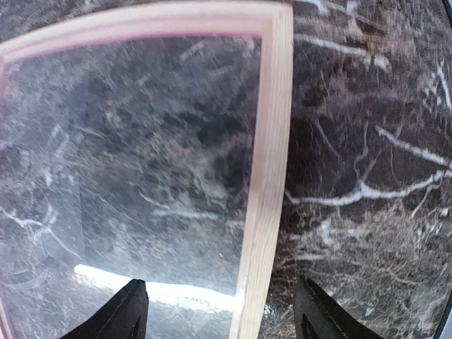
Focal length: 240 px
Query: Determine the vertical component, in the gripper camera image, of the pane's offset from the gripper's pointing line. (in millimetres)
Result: up: 36
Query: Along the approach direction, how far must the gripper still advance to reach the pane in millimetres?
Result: 106
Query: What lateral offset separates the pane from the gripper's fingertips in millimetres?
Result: left: 72
